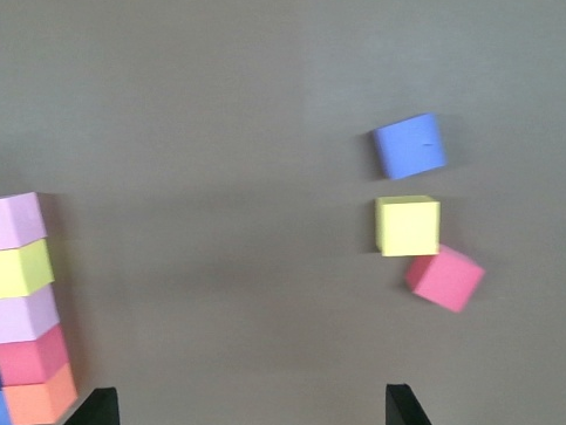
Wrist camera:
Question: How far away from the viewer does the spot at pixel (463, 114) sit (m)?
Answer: About 0.546 meters.

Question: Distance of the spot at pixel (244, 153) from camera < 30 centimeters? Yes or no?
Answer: no

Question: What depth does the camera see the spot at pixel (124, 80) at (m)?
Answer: 0.569 meters, roughly.

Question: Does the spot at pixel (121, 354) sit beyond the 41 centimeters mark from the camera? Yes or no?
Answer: yes

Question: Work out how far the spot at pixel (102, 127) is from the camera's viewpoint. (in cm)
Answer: It's 58.2 centimeters away.

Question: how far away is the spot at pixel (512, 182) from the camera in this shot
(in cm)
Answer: The camera is 55.5 centimeters from the spot at pixel (512, 182).

